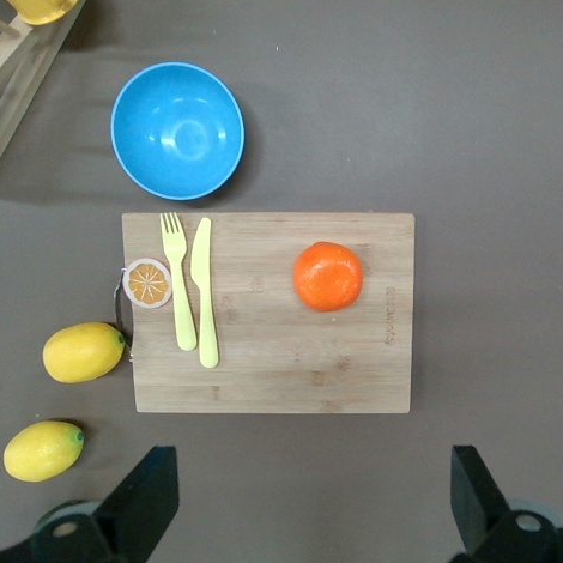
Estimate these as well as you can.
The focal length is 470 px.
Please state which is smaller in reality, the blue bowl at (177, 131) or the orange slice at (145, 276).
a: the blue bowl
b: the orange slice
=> b: the orange slice
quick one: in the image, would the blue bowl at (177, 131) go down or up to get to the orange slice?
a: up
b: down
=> b: down
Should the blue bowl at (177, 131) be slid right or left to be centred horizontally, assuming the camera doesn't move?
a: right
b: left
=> a: right
